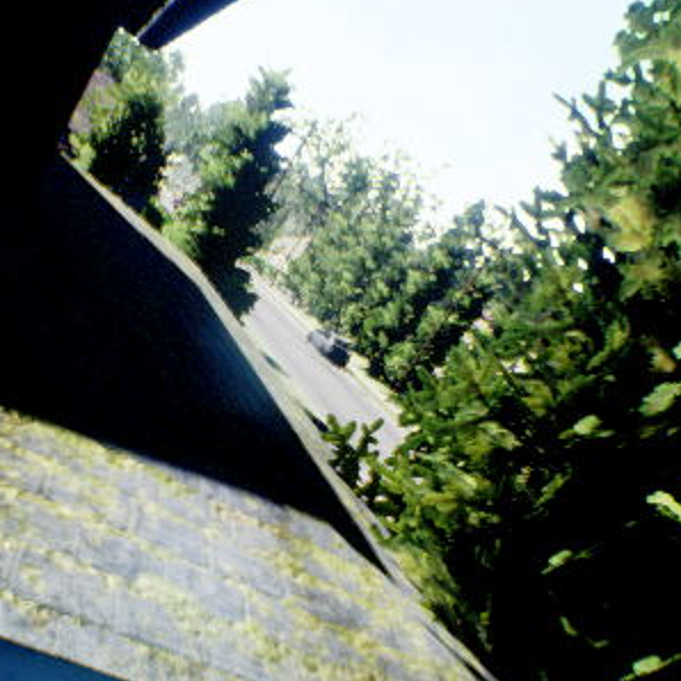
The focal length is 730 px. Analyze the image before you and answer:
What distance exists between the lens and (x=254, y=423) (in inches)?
277

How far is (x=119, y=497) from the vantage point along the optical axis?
427cm

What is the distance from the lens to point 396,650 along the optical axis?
4922 millimetres

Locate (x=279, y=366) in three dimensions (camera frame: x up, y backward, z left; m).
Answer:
(-1.43, -34.93, 2.99)

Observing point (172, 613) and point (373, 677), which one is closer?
point (172, 613)

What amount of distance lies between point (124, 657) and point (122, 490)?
1.28 metres

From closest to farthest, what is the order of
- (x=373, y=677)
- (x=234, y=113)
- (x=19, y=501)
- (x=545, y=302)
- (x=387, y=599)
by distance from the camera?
(x=19, y=501) → (x=373, y=677) → (x=387, y=599) → (x=545, y=302) → (x=234, y=113)

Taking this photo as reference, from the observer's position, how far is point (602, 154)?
7.42 meters

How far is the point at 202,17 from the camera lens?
1045cm

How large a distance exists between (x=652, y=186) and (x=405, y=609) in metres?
3.77

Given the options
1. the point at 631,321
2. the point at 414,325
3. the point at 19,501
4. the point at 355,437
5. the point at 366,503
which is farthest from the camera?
the point at 414,325

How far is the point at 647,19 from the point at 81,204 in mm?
7841

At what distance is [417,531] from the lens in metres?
6.39

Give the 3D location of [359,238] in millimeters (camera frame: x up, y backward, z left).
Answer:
(8886, -71000, -1391)

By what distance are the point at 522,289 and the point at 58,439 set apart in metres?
4.70

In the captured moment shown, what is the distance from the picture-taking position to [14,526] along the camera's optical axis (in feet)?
11.4

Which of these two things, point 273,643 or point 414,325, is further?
point 414,325

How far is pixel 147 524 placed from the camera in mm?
4231

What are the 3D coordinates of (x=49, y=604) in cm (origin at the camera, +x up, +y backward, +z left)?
(-127, -322, 140)

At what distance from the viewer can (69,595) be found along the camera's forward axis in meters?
3.35

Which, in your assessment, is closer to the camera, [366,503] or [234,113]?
[366,503]

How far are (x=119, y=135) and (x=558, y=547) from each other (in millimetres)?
29470

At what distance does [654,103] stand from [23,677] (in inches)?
261
